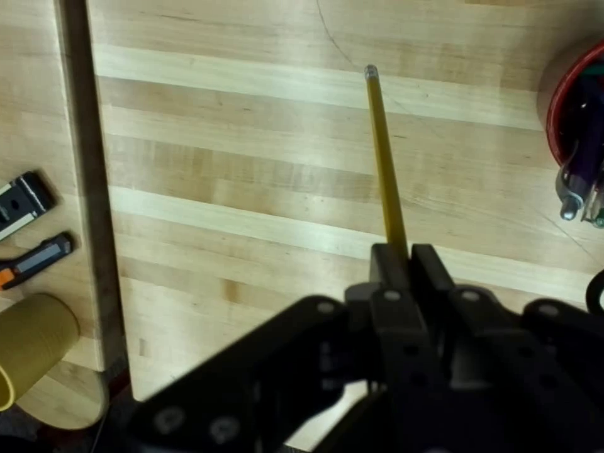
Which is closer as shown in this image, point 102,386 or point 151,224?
point 151,224

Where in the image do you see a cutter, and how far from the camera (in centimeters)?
[30,258], 53.1 centimeters

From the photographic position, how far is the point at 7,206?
50.7 cm

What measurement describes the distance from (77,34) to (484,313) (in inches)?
17.56

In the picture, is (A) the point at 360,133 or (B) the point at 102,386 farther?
(B) the point at 102,386

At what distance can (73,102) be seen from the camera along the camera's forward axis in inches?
17.69

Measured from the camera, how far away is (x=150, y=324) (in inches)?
21.02

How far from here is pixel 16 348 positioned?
1.672 ft

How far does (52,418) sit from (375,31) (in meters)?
1.331

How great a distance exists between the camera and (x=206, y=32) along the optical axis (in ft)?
1.241

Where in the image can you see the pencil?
(384, 156)

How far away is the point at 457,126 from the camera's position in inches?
13.67

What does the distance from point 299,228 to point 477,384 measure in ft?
1.082

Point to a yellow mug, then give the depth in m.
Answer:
(15,352), 0.506 m

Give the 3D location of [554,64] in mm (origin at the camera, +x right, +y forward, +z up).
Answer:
(175, 312, 112)

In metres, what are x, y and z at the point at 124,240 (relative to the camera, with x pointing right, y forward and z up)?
(-0.186, 0.494, -0.014)

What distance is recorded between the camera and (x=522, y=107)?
0.328m

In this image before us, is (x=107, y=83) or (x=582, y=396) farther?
(x=107, y=83)

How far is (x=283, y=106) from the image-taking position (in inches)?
15.10

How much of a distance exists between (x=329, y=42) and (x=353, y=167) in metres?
0.100
